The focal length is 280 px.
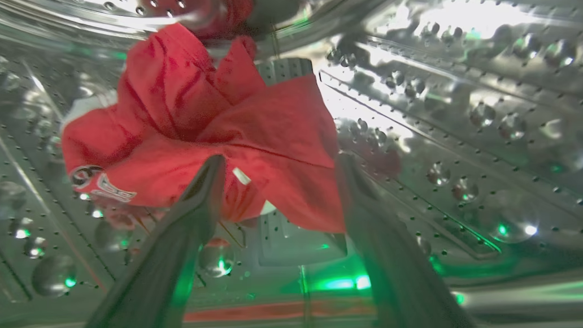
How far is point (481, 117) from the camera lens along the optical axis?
19.5cm

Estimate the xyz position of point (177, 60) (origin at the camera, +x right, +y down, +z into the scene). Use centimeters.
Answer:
(-10.8, -9.8, 25.4)

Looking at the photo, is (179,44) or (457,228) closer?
(457,228)

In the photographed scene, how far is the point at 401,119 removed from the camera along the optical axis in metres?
0.235

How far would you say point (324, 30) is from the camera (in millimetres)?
283

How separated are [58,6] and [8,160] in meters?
0.158

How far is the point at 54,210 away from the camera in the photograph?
0.779 feet

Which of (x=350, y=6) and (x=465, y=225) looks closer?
(x=465, y=225)

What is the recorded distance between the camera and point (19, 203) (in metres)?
0.229

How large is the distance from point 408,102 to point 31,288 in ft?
1.123

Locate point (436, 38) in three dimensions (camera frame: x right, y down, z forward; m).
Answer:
(0.118, -0.102, 0.219)

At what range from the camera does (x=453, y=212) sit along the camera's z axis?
0.198 meters

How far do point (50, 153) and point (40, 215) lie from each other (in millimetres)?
57

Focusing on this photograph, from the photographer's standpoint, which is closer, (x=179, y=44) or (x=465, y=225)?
(x=465, y=225)

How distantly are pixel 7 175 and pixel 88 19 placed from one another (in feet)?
0.560

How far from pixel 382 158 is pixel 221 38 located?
0.215m

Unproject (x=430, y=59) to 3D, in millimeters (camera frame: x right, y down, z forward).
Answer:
(114, -86, 222)

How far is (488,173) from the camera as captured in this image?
191 millimetres

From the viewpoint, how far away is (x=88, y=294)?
22.5cm

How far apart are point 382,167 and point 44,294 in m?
0.293

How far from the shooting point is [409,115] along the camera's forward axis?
23.1 cm
